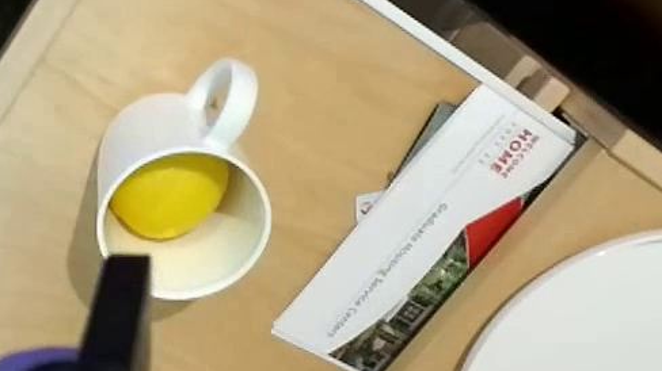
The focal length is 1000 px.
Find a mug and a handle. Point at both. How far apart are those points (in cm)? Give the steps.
Mug: at (168, 123), depth ≈ 55.6 cm
Handle: at (223, 94), depth ≈ 56.9 cm
Offset across the image ≈ 3.5 cm
Depth offset = 56.9 - 55.6 = 1.3 cm
Straight-line distance = √(offset across the image² + depth offset²) = √(3.5² + 1.3²) = 3.7 cm
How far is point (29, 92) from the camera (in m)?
0.586
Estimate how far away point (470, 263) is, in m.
0.688
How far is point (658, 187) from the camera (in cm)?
65.8
